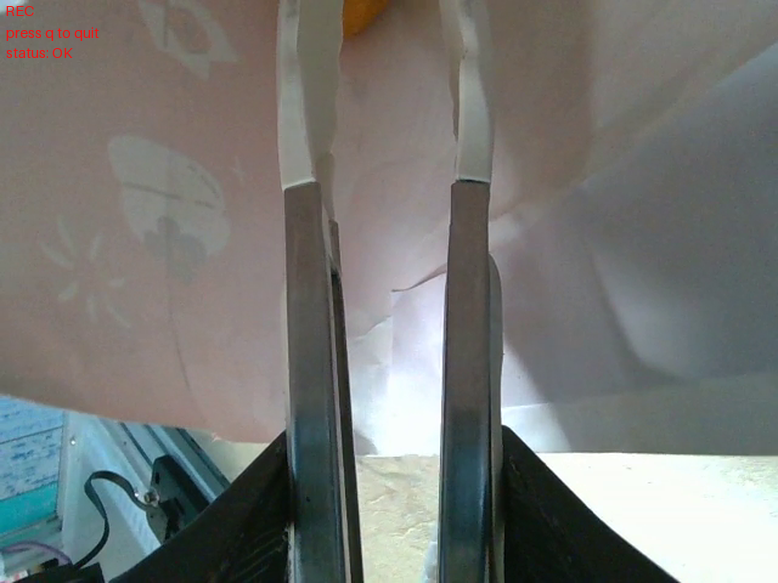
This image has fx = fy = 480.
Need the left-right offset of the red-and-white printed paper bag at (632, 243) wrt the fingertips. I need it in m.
Right: 0.076 m.
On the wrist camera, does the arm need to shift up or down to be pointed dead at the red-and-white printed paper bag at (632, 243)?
Up.
